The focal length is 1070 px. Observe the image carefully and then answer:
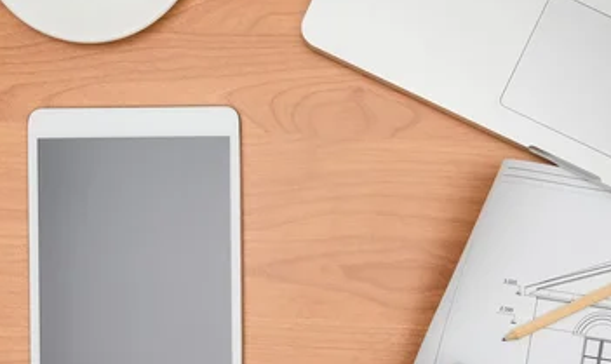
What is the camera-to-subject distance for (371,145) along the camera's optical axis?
2.37ft

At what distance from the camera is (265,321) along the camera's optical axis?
2.32 ft

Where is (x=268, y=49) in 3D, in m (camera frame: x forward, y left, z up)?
(0.72, 0.02, 0.09)

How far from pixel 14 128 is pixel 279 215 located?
0.61 ft

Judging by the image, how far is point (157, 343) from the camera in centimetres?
70

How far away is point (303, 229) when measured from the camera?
72 centimetres

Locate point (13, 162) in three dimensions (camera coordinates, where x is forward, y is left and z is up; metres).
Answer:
(0.71, 0.20, 0.01)

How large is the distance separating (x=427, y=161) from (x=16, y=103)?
0.28 metres

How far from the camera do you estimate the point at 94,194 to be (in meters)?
0.71

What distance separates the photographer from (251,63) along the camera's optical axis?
722 millimetres

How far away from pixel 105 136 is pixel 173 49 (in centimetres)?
7

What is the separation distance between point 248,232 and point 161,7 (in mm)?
158

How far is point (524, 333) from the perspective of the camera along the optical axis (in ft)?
2.27

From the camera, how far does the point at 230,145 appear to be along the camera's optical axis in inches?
28.1

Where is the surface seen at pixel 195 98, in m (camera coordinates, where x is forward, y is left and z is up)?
(0.72, 0.07, 0.06)

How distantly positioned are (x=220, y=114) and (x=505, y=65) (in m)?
0.19

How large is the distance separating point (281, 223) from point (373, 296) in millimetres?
79

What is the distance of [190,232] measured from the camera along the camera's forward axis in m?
0.71
